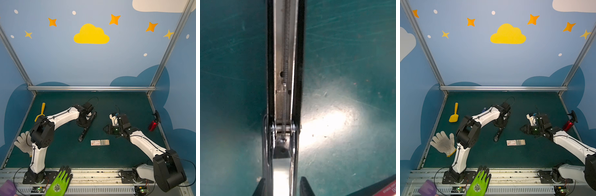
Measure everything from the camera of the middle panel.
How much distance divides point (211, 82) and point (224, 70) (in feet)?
0.05

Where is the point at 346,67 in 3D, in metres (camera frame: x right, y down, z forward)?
(0.039, -0.023, 0.114)

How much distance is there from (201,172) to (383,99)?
185mm

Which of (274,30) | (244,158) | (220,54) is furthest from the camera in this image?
(244,158)

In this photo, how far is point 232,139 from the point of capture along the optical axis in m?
0.11

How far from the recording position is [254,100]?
0.11 m

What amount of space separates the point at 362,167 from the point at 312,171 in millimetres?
55

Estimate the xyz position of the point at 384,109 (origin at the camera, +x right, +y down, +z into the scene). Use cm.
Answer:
(7.9, 1.1, 13.2)

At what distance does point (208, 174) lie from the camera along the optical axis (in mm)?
120

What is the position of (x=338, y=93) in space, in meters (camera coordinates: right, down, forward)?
(0.034, -0.003, 0.119)

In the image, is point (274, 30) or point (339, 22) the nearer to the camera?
point (274, 30)

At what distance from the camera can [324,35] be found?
10.4 centimetres

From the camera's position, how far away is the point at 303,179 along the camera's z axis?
0.292ft

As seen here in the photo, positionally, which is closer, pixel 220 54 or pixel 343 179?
pixel 220 54

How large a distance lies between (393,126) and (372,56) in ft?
0.23

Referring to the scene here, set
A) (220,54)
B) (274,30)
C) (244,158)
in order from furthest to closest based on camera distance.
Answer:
(244,158) > (220,54) > (274,30)

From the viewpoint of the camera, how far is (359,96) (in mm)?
123

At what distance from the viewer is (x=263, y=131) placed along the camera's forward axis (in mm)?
115

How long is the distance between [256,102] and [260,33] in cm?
5.0

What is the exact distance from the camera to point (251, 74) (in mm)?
101

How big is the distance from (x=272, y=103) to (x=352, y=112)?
0.259 feet

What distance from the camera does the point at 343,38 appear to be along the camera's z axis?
10.7 cm
